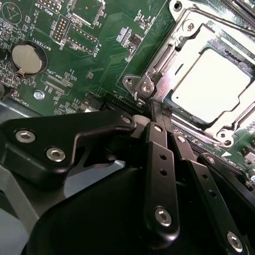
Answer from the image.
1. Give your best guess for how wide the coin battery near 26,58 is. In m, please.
My estimate is 0.022m.
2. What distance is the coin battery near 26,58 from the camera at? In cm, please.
13.9cm, roughly.
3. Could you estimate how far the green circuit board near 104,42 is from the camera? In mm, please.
Its depth is about 137mm.
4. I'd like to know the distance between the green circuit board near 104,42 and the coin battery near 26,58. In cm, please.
That's roughly 5.4cm.
